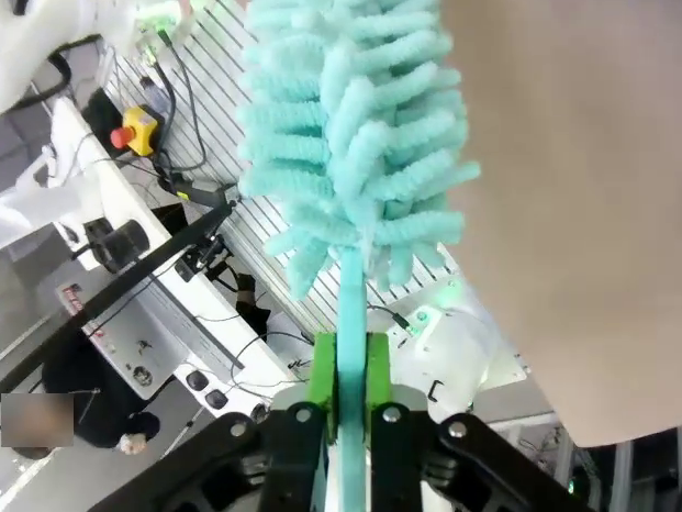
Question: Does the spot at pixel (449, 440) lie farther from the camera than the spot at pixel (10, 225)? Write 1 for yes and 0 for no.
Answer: 0

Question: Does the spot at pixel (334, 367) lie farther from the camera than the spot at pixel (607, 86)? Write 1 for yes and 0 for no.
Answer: 0

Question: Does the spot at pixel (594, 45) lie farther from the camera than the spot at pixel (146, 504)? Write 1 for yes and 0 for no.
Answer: 1

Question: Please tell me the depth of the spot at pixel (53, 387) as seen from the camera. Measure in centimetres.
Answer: Approximately 128.8 cm

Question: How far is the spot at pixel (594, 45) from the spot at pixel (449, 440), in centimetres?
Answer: Approximately 30.8 cm

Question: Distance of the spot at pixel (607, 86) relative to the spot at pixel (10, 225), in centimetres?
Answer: Approximately 92.0 cm

